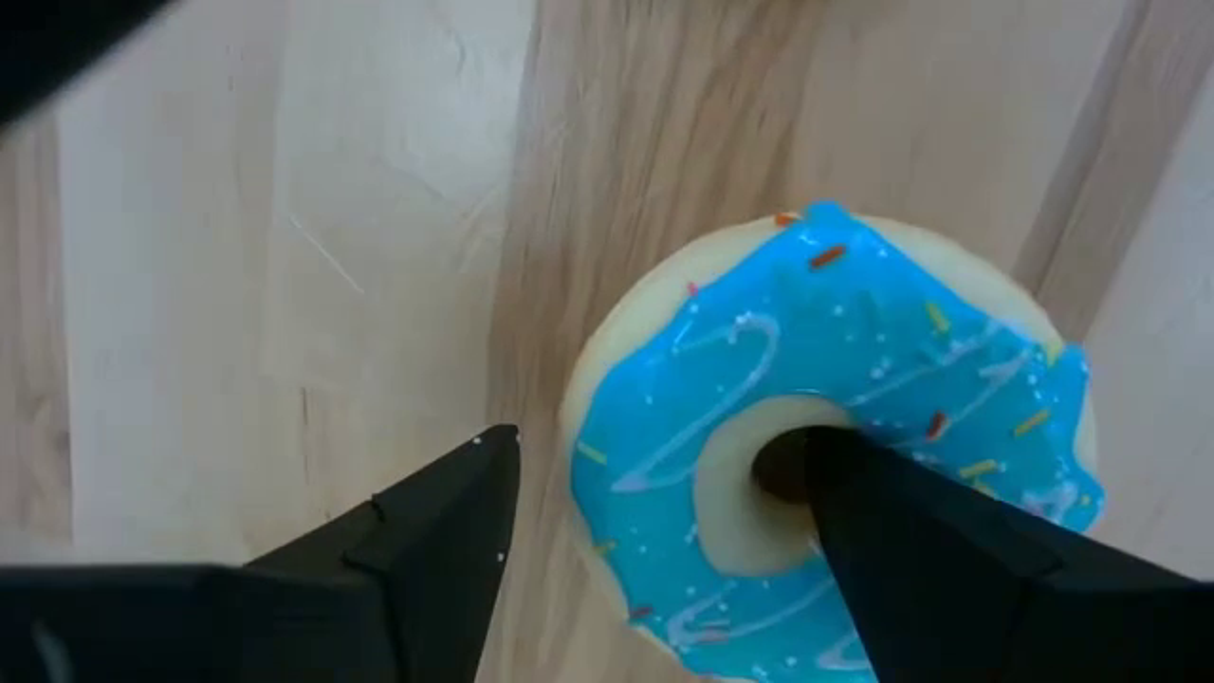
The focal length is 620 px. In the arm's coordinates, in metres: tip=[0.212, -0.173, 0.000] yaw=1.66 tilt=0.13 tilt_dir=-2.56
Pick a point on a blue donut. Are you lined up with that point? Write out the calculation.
Blue donut: at (774, 355)
Where the gripper would land: (668, 454)
Gap right in the image ~ 0.013 m
Gap up in the image ~ 0.024 m
Image right, in the arm's axes = (cos(yaw), sin(yaw)) = (cos(1.66), sin(1.66)) = (-0.089, 0.996)
Image up, in the arm's axes = (-sin(yaw), cos(yaw)) = (-0.996, -0.089)
Move = gap right * image right + gap up * image up = 0.013 * (-0.089, 0.996) + 0.024 * (-0.996, -0.089) = (-0.025, 0.011) m
New position = tip + move = (0.212, -0.173) + (-0.025, 0.011) = (0.187, -0.162) m
Length of the move = sqrt((-0.025)**2 + 0.011**2) = 0.027 m
Lined up (within 0.02 m)? 0.027 >= 0.02, so no
